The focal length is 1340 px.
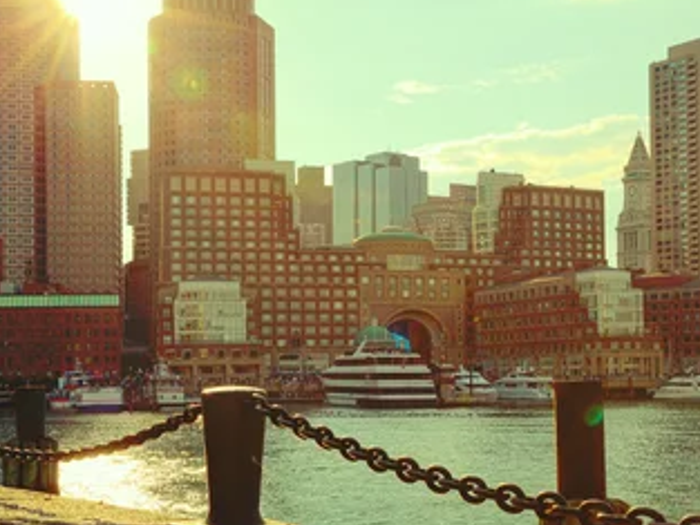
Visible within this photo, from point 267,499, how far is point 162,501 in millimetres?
3504

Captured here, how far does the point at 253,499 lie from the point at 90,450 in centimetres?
582

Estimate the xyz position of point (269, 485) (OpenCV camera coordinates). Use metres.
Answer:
(-3.09, 8.61, 51.75)

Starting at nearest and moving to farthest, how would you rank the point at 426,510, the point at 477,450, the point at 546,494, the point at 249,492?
the point at 546,494
the point at 249,492
the point at 426,510
the point at 477,450

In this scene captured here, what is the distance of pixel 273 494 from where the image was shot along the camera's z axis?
47378mm

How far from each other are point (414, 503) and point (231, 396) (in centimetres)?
3107

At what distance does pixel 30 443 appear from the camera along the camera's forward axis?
22.5 m

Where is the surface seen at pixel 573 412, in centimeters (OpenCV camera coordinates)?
(180, 121, 1072)

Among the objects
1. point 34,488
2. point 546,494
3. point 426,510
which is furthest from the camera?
point 426,510

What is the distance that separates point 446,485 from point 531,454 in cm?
5877

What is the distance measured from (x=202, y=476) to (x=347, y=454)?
151 ft

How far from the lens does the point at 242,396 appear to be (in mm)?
12063

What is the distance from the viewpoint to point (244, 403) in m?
12.1

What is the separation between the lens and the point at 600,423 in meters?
10.5

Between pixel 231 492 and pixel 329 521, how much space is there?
2698 cm

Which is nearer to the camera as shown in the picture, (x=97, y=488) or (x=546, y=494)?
(x=546, y=494)

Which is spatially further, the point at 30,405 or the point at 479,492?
the point at 30,405

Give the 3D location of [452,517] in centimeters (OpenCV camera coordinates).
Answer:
(292, 723, 3794)

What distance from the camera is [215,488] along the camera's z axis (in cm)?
1196

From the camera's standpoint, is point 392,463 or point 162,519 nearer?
point 392,463

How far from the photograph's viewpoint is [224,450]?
1197cm

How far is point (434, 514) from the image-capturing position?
127 ft

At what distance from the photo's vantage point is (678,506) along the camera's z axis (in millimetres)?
42007
